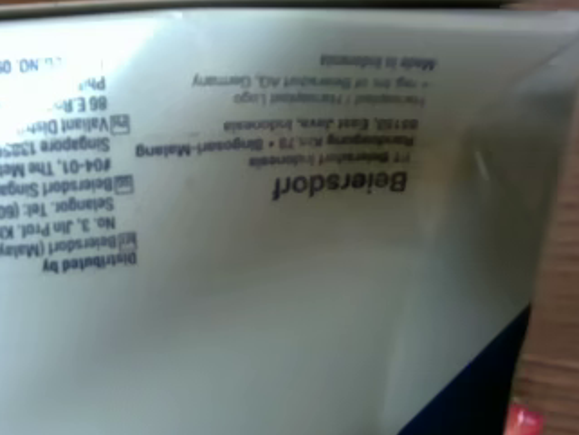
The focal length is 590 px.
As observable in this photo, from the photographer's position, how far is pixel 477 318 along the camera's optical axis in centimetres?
6.9

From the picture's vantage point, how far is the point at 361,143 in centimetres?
6.2

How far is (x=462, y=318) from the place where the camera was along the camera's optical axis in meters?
0.069

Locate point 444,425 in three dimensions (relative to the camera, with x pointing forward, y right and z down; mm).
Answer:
(71, 18, 24)

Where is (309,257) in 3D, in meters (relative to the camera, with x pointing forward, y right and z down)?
(0.063, 0.002, 0.004)

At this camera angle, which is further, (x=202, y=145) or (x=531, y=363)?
(x=531, y=363)

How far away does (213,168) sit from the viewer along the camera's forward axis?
0.058m

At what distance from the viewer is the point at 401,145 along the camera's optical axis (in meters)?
0.063

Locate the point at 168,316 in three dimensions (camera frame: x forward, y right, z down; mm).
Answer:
(61, -13, 10)

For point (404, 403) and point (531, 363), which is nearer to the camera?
point (404, 403)

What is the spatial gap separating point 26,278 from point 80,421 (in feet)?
0.057

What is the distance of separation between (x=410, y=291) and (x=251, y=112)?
0.088 ft

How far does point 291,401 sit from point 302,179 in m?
0.025

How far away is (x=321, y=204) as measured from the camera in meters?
0.062

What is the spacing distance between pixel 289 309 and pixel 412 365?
16mm

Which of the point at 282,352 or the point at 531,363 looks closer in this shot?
the point at 282,352

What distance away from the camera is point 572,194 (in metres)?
0.369

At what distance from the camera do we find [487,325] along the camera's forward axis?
0.227 ft

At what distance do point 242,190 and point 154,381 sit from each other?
0.90 inches

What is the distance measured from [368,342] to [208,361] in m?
0.018

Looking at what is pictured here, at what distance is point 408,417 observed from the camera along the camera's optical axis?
7.0 centimetres
